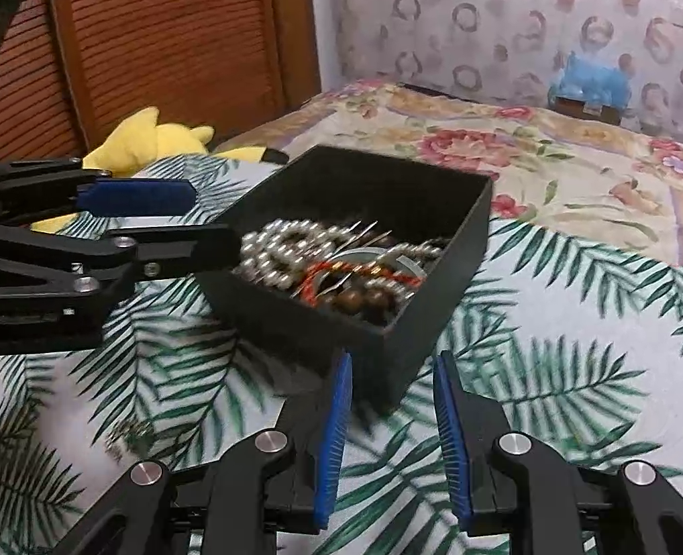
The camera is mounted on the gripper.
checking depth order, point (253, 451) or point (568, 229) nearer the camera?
point (253, 451)

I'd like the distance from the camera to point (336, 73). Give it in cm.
224.7

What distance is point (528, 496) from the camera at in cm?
6.2

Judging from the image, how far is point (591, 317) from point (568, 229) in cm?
60.4

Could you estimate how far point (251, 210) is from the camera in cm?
24.8

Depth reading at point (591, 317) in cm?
20.3

